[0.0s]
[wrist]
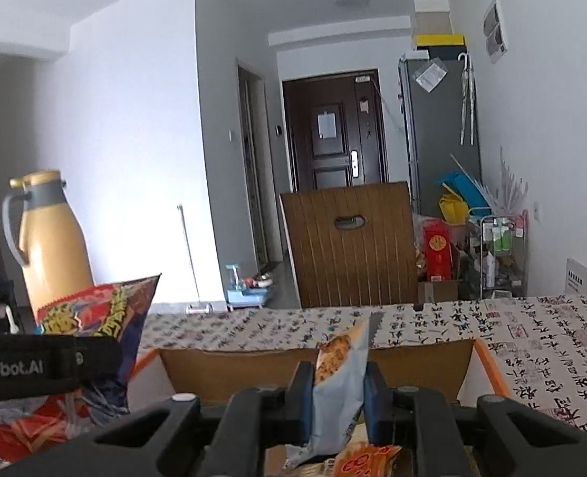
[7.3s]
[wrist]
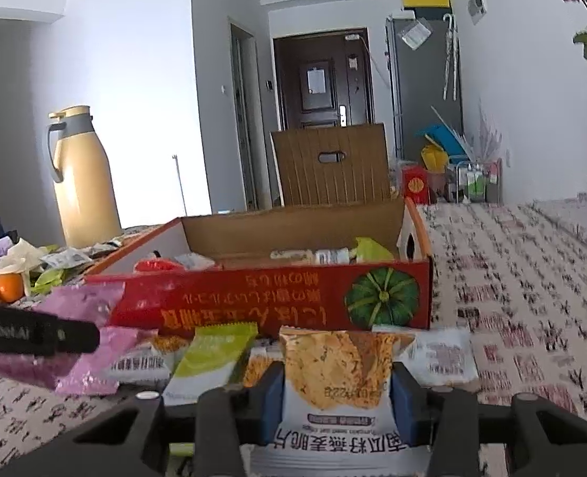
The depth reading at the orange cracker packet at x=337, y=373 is 0.13 m.
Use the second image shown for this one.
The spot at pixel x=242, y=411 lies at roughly 0.09 m from the camera.
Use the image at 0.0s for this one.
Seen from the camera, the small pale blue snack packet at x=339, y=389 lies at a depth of 0.11 m.
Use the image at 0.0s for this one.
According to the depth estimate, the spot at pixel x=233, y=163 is 3.25 m from the camera.
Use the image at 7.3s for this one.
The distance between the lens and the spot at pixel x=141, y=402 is 0.08 m.
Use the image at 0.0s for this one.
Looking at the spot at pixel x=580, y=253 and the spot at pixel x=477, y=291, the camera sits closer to the spot at pixel x=580, y=253.
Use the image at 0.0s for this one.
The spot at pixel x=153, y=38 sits 2.64 m from the camera.
